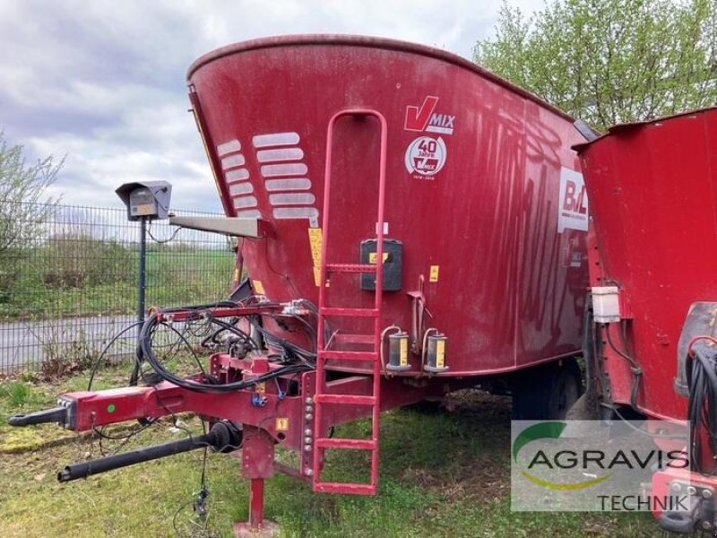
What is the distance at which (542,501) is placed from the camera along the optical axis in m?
3.87

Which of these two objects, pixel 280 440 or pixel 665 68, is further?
pixel 665 68

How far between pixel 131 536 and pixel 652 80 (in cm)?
789

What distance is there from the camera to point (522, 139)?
4.04m

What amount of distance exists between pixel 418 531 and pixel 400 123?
253 centimetres

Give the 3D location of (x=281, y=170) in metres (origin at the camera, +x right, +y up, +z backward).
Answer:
(-0.50, 0.64, -3.61)

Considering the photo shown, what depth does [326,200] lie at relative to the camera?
10.9ft

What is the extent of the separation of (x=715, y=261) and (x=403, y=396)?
2061 mm

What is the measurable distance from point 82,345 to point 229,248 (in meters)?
3.08

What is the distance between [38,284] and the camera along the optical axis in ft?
23.8

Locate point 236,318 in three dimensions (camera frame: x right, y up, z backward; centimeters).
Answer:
(-93, -38, -421)

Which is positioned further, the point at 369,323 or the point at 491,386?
the point at 491,386

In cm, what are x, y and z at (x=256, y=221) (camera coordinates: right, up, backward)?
(-69, 32, -375)

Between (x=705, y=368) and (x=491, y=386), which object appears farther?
(x=491, y=386)

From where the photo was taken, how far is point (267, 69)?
11.2 feet

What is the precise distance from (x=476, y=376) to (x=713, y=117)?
6.88 feet

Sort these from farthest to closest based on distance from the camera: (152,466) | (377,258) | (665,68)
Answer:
(665,68), (152,466), (377,258)

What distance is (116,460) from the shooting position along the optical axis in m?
3.03

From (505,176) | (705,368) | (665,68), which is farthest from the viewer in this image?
(665,68)

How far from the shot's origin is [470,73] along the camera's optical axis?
11.7 feet

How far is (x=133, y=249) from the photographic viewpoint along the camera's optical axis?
8031mm

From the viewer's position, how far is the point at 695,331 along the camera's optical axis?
2807mm

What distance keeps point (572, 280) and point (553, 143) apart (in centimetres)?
125
